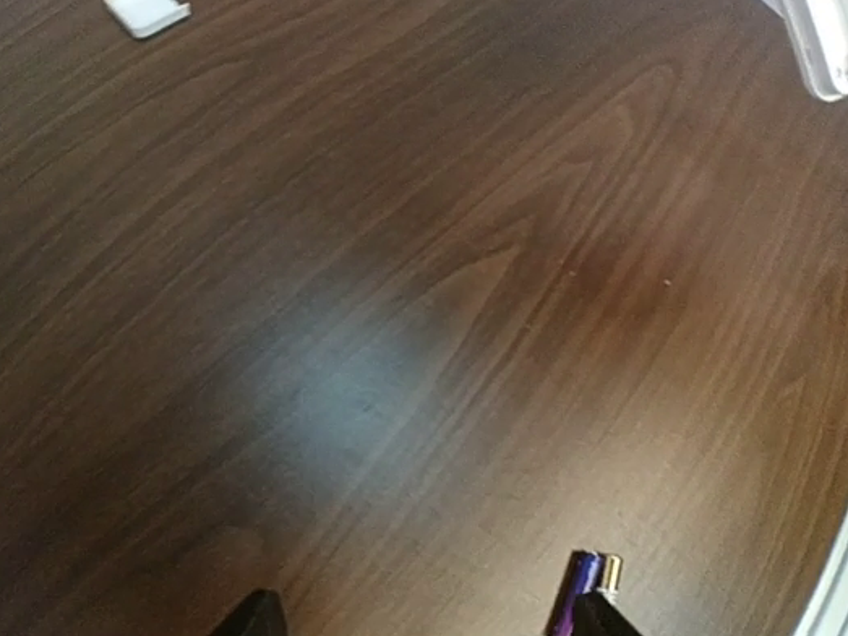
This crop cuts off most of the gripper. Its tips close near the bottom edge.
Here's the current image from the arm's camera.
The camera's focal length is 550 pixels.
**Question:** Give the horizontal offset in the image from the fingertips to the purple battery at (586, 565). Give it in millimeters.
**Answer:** right by 72 mm

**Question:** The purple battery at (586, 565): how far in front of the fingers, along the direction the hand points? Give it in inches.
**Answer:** about 3.9 in

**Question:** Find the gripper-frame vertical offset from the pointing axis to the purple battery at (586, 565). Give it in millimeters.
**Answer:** down by 99 mm

